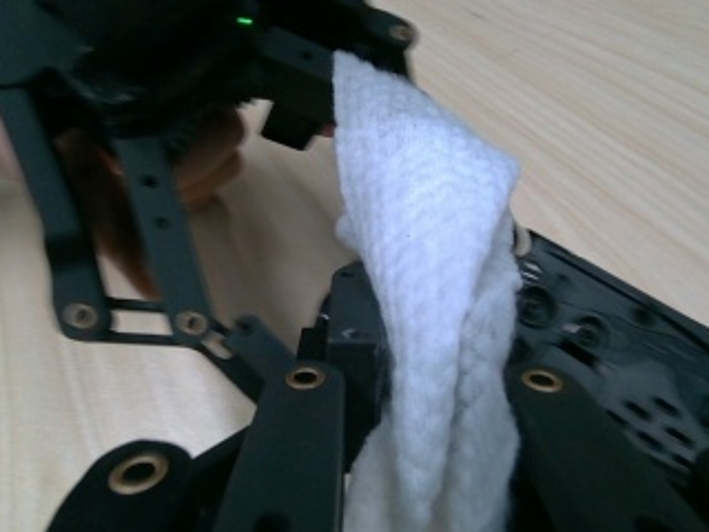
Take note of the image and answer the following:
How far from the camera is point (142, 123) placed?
0.351 ft

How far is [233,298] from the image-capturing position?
17.6 cm

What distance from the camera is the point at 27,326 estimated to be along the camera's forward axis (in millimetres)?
178

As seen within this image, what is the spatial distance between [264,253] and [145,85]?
0.294 ft

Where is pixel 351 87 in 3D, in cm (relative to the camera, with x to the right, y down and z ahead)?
(-0.1, -3.8, 10.2)

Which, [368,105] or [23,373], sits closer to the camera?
[368,105]

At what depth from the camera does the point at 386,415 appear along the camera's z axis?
0.080m

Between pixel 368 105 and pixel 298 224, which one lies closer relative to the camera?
pixel 368 105

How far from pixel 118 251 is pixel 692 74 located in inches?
9.87

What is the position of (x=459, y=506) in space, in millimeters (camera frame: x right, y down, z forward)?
(14, 33, 66)

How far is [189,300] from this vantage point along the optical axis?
10.4 centimetres

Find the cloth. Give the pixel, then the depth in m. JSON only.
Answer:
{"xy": [426, 278], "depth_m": 0.079}

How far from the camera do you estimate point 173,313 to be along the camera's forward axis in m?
0.103

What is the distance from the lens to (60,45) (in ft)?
0.328

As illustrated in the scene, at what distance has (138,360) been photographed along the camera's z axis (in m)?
0.164

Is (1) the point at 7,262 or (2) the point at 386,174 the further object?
(1) the point at 7,262

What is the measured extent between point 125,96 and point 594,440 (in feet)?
0.350
